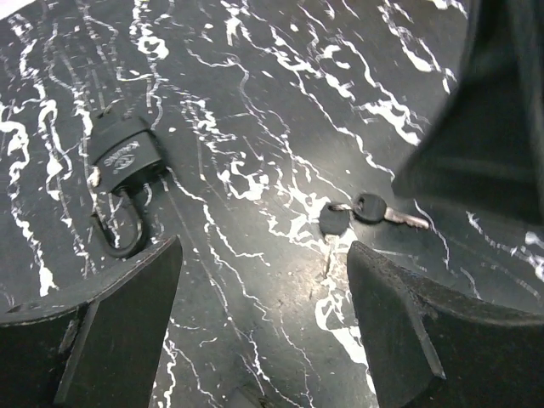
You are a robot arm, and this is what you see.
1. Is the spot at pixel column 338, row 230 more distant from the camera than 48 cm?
No
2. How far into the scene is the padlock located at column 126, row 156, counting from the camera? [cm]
27.1 cm.
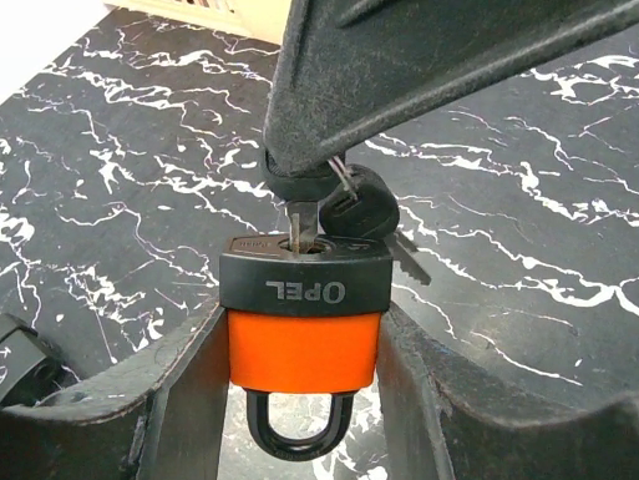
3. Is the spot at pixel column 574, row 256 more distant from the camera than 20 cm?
Yes
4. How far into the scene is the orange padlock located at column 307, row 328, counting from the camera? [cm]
12.7 cm.
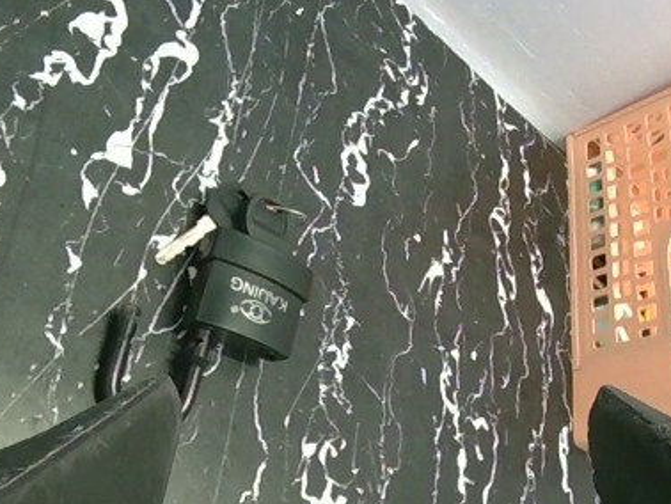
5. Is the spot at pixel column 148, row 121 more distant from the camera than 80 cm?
No
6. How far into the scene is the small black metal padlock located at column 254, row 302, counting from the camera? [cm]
32.6 cm.
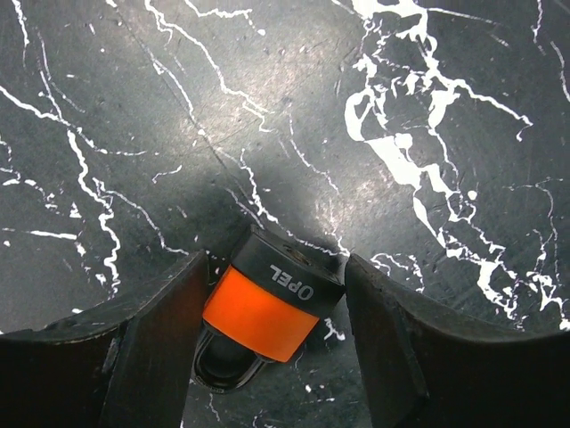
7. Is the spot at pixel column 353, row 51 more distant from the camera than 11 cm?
Yes
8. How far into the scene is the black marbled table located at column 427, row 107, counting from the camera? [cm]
15.5 cm.
